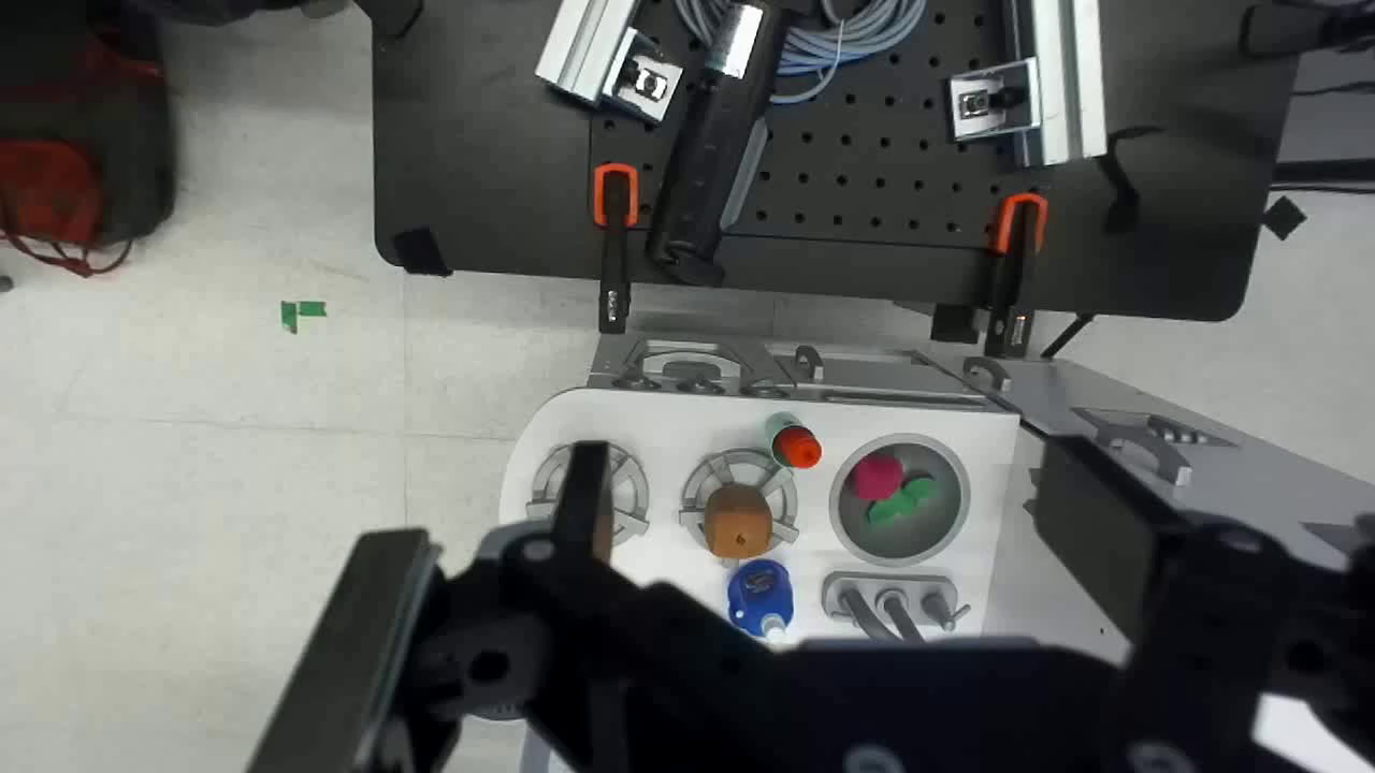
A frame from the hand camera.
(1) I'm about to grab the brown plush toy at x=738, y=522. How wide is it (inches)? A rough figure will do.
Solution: 3 in
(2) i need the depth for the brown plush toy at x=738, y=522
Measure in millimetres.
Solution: 848 mm
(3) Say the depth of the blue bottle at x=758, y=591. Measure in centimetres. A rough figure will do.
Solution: 89 cm
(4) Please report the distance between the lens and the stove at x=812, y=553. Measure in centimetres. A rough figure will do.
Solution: 93 cm
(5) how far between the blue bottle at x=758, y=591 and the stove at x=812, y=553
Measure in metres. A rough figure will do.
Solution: 0.08 m
